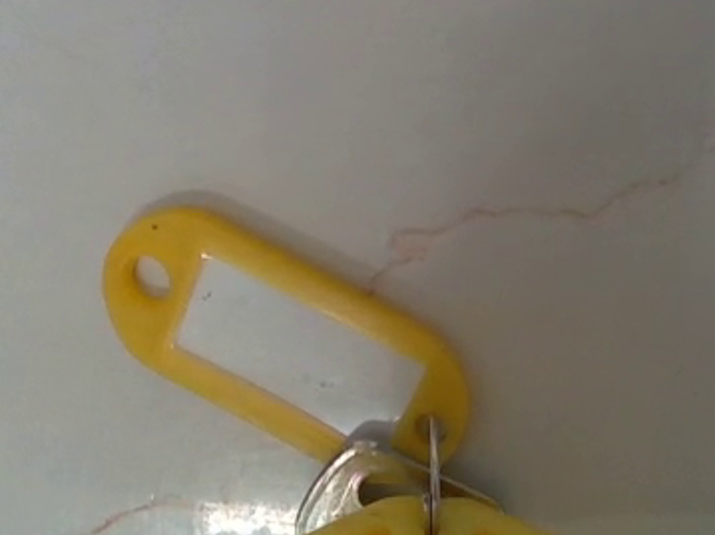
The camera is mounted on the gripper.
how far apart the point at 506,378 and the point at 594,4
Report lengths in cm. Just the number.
4.4
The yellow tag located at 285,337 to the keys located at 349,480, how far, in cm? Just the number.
2.0
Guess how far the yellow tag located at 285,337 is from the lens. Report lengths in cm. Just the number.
9.9
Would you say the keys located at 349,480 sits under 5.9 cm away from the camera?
no
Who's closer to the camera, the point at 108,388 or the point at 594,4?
point at 594,4
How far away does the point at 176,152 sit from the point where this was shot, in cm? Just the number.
9.8
